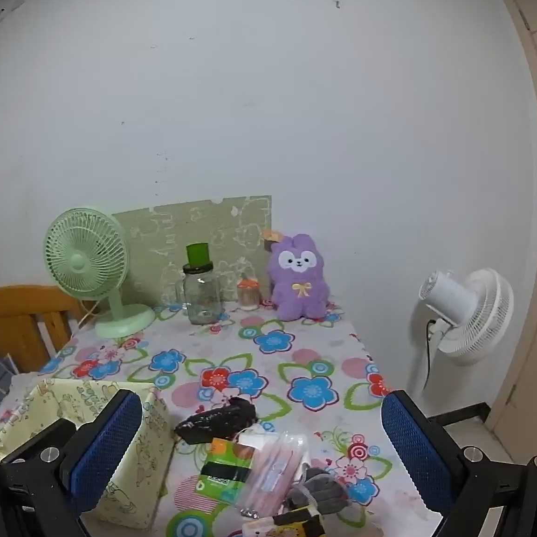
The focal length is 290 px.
The white fan near (475, 309) is at a depth of 24.1 inches.
The true width of the purple plush rabbit near (296, 263) is 4.8 inches.
Seen from the camera, the box near (128, 503) lies at a depth of 8.0 inches.
